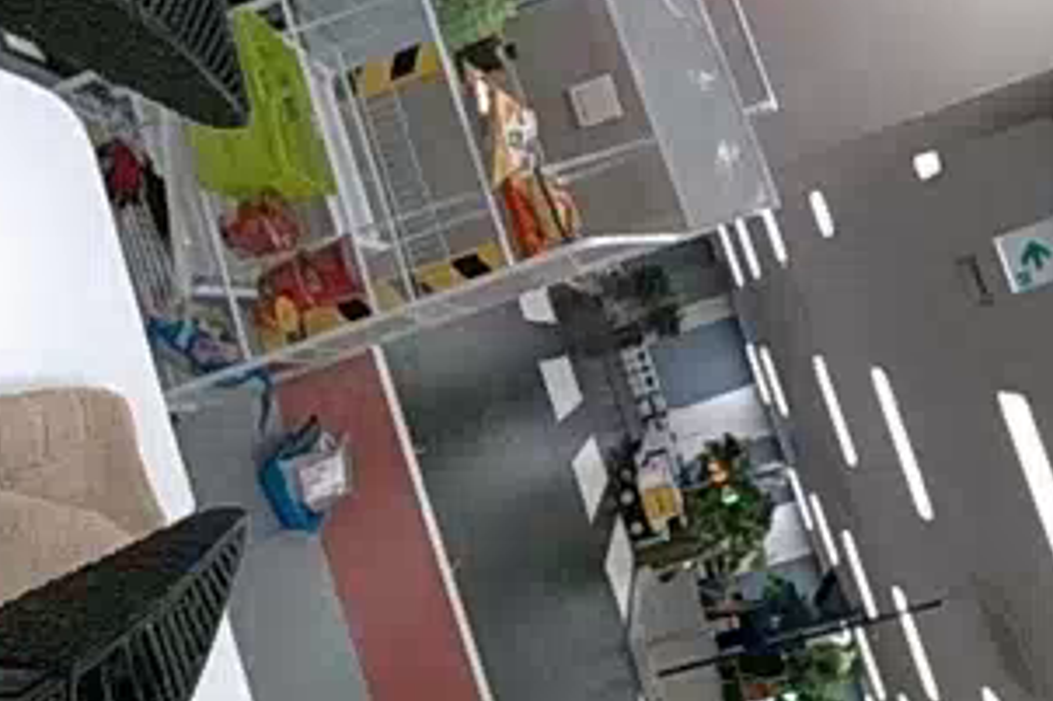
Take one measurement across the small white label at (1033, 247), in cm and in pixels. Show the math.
Actual size ≈ 23.4 cm
Edge pixels: (1026, 226), (1047, 285)
Size in the image = sqrt((1047 - 1026)^2 + (285 - 226)^2) = 63 px
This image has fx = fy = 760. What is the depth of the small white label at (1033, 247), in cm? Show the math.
Depth = focal length * actual size / size in the image = 760 * 23.4 / 63 = 282.3 cm
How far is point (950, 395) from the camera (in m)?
4.685
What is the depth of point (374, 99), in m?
2.227
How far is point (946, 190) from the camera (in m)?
3.804
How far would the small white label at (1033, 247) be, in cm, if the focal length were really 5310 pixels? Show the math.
Depth = focal length * actual size / size in the image = 5310 * 23.4 / 63 = 1972.3 cm
